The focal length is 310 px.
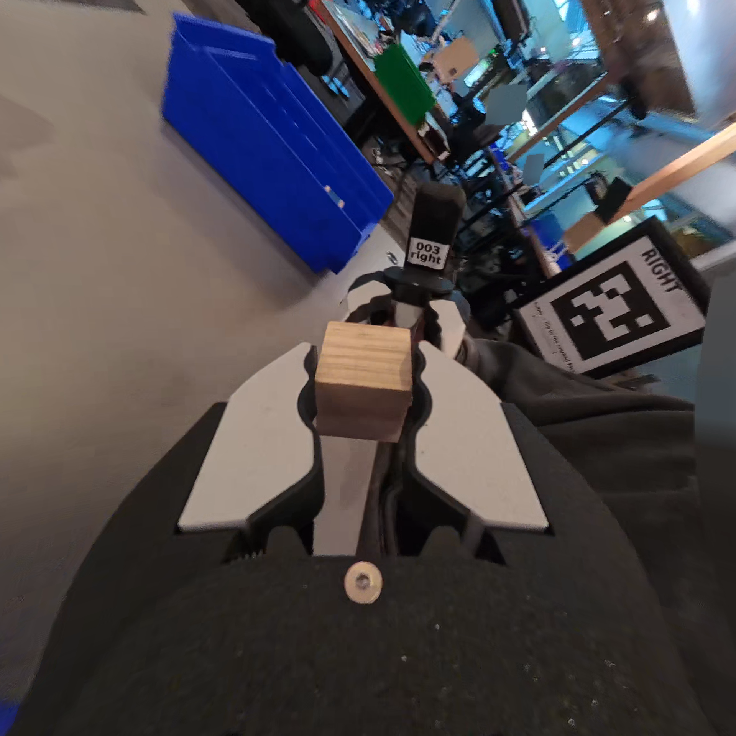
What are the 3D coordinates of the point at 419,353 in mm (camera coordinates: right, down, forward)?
(20, -6, 118)

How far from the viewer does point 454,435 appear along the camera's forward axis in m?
0.081

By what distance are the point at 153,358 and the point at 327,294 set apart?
0.260m

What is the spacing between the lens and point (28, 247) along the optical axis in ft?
0.759

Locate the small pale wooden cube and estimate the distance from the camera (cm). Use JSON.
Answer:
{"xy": [363, 384], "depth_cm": 12.0}

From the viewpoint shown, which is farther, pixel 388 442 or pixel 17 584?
pixel 388 442

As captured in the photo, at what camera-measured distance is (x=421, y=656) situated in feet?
0.137

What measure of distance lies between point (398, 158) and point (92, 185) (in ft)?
11.850

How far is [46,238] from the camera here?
242 millimetres

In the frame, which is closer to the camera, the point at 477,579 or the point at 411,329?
the point at 477,579

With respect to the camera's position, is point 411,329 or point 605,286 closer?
point 411,329

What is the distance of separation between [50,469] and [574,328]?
834mm

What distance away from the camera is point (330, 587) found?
49mm

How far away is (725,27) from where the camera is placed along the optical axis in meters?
2.591

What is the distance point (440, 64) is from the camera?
77.72 inches

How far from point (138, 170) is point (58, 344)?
220 mm

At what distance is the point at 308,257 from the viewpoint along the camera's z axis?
1.475ft

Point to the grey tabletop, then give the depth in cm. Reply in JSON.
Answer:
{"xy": [119, 318], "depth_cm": 25.4}

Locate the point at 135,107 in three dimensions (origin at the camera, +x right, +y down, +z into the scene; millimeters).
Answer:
(-270, -303, 359)
